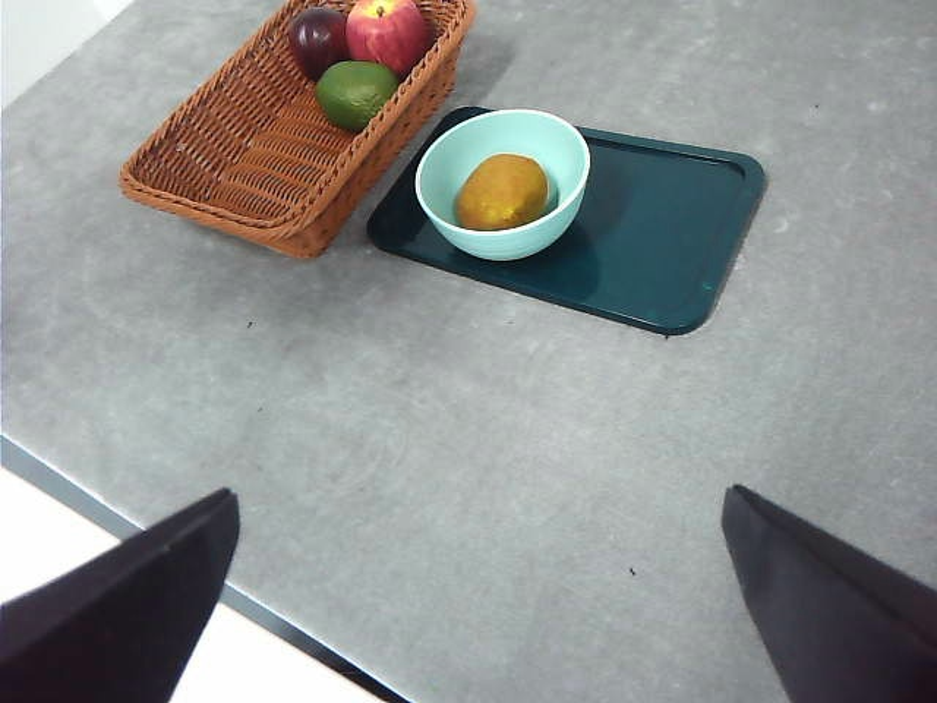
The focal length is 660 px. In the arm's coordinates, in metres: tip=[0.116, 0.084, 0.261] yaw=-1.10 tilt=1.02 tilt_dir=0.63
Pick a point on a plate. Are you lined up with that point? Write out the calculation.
Plate: at (666, 220)
Going straight down, the gripper lands: below the picture
Gap right in the picture ~ 0.076 m
Gap up in the picture ~ 0.304 m
Picture right, in the arm's axes = (cos(yaw), sin(yaw)) = (cos(-1.10), sin(-1.10)) = (0.454, -0.891)
Picture up, in the arm's axes = (-sin(yaw), cos(yaw)) = (0.891, 0.454)
Move = gap right * picture right + gap up * picture up = 0.076 * (0.454, -0.891) + 0.304 * (0.891, 0.454) = (0.305, 0.070) m
Goal = tip + move = (0.116, 0.084) + (0.305, 0.070) = (0.421, 0.154) m
Length of the move = sqrt(0.305**2 + 0.070**2) = 0.313 m
Lined up (within 0.02 m)? 0.313 >= 0.02, so no
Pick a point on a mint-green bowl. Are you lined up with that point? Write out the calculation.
Mint-green bowl: at (564, 147)
Going straight down, the gripper lands: below the picture
Gap right in the picture ~ 0.014 m
Gap up in the picture ~ 0.340 m
Picture right, in the arm's axes = (cos(yaw), sin(yaw)) = (cos(-1.10), sin(-1.10)) = (0.454, -0.891)
Picture up, in the arm's axes = (-sin(yaw), cos(yaw)) = (0.891, 0.454)
Move = gap right * picture right + gap up * picture up = 0.014 * (0.454, -0.891) + 0.340 * (0.891, 0.454) = (0.309, 0.142) m
Goal = tip + move = (0.116, 0.084) + (0.309, 0.142) = (0.425, 0.226) m
Length of the move = sqrt(0.309**2 + 0.142**2) = 0.340 m
Lined up (within 0.02 m)? 0.340 >= 0.02, so no
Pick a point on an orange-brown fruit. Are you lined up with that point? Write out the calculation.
Orange-brown fruit: at (501, 192)
Going straight down, the gripper lands: below the picture
Gap right in the picture ~ -0.033 m
Gap up in the picture ~ 0.306 m
Picture right, in the arm's axes = (cos(yaw), sin(yaw)) = (cos(-1.10), sin(-1.10)) = (0.454, -0.891)
Picture up, in the arm's axes = (-sin(yaw), cos(yaw)) = (0.891, 0.454)
Move = gap right * picture right + gap up * picture up = -0.033 * (0.454, -0.891) + 0.306 * (0.891, 0.454) = (0.258, 0.168) m
Goal = tip + move = (0.116, 0.084) + (0.258, 0.168) = (0.374, 0.252) m
Length of the move = sqrt(0.258**2 + 0.168**2) = 0.308 m
Lined up (within 0.02 m)? 0.308 >= 0.02, so no
